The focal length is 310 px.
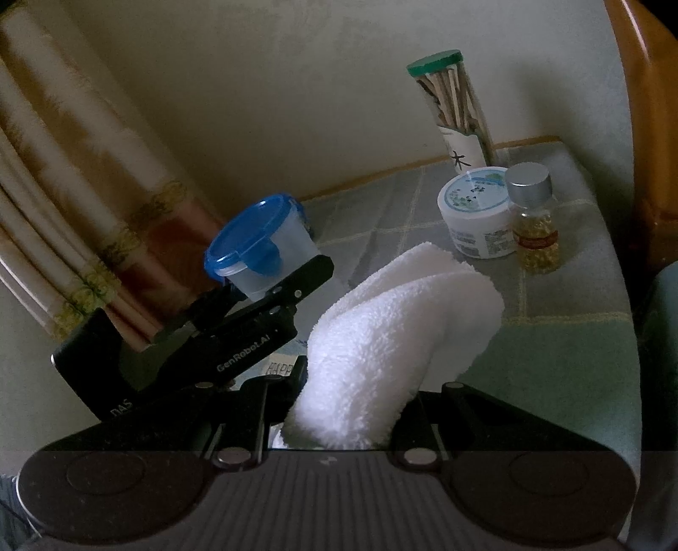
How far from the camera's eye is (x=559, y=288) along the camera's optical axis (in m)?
0.228

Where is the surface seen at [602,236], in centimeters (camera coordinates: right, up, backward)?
(27.2, 5.0, -22.9)

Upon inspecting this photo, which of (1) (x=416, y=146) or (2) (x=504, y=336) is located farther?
(1) (x=416, y=146)

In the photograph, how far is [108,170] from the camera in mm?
460

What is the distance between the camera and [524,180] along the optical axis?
206 mm

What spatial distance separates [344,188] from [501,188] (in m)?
0.346

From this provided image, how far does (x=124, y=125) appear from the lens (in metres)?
0.458

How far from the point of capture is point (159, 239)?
0.567 metres

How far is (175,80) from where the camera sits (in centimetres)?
50.5

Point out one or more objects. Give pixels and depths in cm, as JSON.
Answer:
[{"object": "container", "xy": [262, 258], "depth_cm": 21.1}, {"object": "curtain", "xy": [63, 190], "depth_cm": 39.6}, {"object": "white cream jar", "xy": [476, 212], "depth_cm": 26.8}, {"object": "small silver-capped bottle", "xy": [532, 216], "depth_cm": 21.8}, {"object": "folded white towel", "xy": [398, 330], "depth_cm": 8.9}]

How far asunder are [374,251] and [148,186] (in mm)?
445

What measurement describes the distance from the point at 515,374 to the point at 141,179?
639 millimetres

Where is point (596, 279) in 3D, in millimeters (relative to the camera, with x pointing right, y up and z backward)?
(236, 6, -210)

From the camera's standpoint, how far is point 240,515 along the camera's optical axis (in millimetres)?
38

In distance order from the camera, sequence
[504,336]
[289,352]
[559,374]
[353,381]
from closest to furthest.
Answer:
[353,381] → [559,374] → [504,336] → [289,352]

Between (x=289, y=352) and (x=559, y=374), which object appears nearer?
(x=559, y=374)

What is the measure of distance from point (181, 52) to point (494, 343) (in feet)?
2.266

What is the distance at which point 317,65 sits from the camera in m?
0.429
